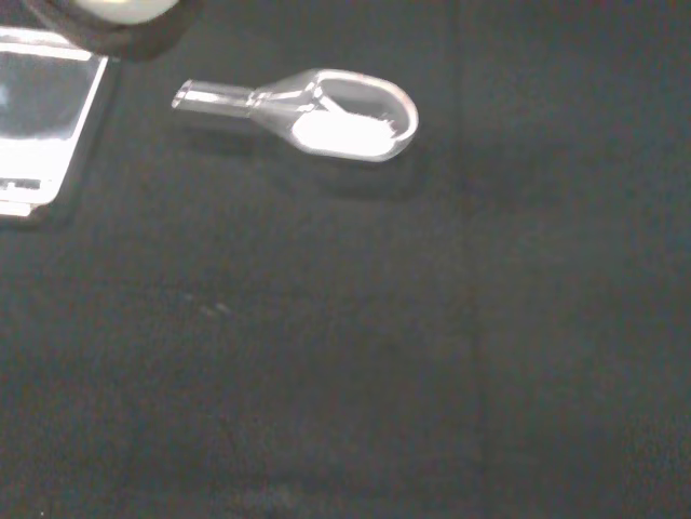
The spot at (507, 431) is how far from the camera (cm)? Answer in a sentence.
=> Seen from the camera, the spot at (507, 431) lies at a depth of 23.6 cm.
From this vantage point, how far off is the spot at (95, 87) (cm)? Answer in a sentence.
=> From the lens, the spot at (95, 87) is about 31.0 cm away.
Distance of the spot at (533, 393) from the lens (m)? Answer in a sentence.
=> From where the picture was taken, the spot at (533, 393) is about 0.244 m away.
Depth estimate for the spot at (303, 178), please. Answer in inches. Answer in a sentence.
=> From the lens, the spot at (303, 178) is about 11.4 in away.
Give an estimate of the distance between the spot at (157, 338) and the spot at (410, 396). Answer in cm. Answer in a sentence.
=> The straight-line distance between the spot at (157, 338) and the spot at (410, 396) is 9.6 cm.
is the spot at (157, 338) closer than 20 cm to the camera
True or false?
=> False.
